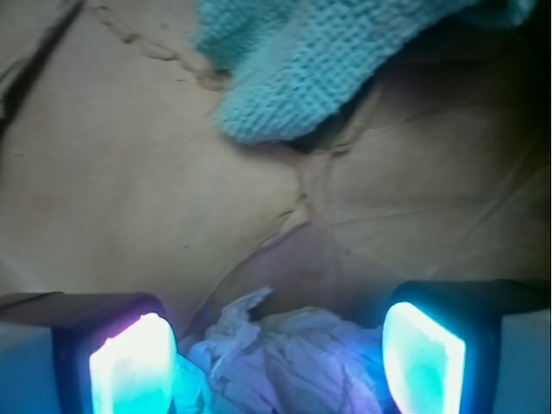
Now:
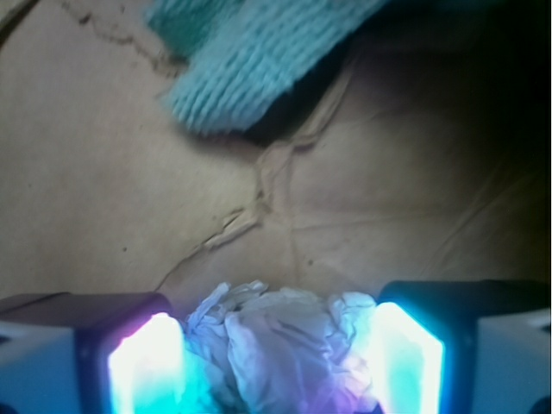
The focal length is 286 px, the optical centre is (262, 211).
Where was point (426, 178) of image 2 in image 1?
[453, 174]
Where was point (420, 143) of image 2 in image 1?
[448, 142]
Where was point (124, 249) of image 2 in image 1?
[185, 247]
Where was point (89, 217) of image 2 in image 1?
[153, 221]
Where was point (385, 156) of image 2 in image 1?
[415, 155]
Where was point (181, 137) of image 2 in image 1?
[228, 145]
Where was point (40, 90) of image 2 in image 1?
[96, 109]
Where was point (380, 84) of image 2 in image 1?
[411, 89]
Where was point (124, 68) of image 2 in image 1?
[171, 84]
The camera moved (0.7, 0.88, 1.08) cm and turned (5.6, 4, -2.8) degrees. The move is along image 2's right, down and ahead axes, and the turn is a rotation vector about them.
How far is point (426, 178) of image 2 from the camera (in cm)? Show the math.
In image 1: (453, 174)
Lens distortion: too large to triangulate
Estimated depth ≈ 7.8 cm
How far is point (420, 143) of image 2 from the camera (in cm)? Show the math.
In image 1: (448, 142)
Lens distortion: too large to triangulate
Estimated depth ≈ 7.7 cm
